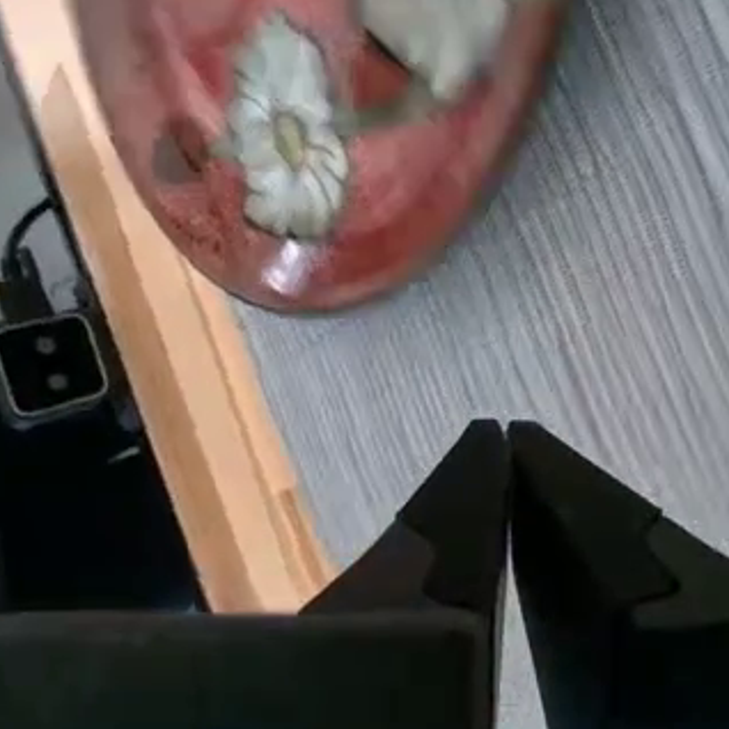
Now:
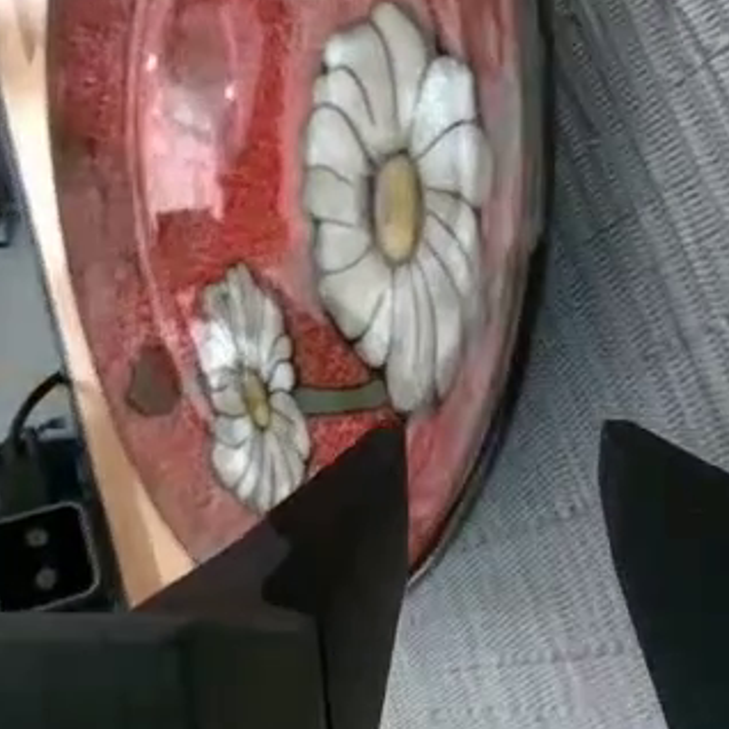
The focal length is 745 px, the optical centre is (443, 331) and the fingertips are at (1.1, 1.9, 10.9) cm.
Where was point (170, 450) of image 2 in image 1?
[202, 210]
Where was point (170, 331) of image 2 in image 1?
[193, 101]
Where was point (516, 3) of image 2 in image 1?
out of view
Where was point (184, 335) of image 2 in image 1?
[210, 101]
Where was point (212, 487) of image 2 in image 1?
[247, 232]
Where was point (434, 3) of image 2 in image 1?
out of view
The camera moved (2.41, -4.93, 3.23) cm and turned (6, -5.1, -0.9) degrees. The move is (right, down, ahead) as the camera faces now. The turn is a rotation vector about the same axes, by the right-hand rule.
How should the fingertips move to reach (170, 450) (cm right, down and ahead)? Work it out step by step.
In image 1: (202, 210)
Lens distortion: small
With the camera's turn undone = (202, 210) rotated by (-6, 5.1, 0.9) degrees = (277, 288)
Disparity in y = 288 − 450 = -162 px
Pixels from centre = 288 − 331 = -43 px
Depth = (focal length × move down − pixels from centre × move ahead) ÷ disparity = (745 × (-4.93) − (-43) × 3.23) ÷ (-162) = (-3672.85 − (-138.89)) ÷ (-162) = -3533.96 ÷ (-162) = 21.8 cm
Right of the camera = (x − centre x) × depth ÷ focal length = (170 − 443) × 21.8 ÷ 745 = -8.0 cm
Down from the camera = (y − centre y) × depth ÷ focal length = (450 − 331) × 21.8 ÷ 745 = 3.5 cm
From the fingertips = (right, down, depth) − fingertips = (-8.0, 3.5, 21.8) − (1.1, 1.9, 10.9) = (-9.1, 1.6, 10.9) cm
Between the fingers? no
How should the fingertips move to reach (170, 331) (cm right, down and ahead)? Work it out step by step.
In image 1: (193, 101)
Lens distortion: small
With the camera's turn undone = (193, 101) rotated by (-6, 5.1, 0.9) degrees = (273, 185)
Disparity in y = 185 − 331 = -146 px
Pixels from centre = 185 − 331 = -146 px
Depth = (focal length × move down − pixels from centre × move ahead) ÷ disparity = (745 × (-4.93) − (-146) × 3.23) ÷ (-146) = (-3672.85 − (-471.58)) ÷ (-146) = -3201.27 ÷ (-146) = 21.9 cm
Right of the camera = (x − centre x) × depth ÷ focal length = (170 − 443) × 21.9 ÷ 745 = -8.0 cm
Down from the camera = (y − centre y) × depth ÷ focal length = (331 − 331) × 21.9 ÷ 745 = 0.0 cm
From the fingertips = (right, down, depth) − fingertips = (-8.0, 0.0, 21.9) − (1.1, 1.9, 10.9) = (-9.1, -1.9, 11.0) cm
Between the fingers? no
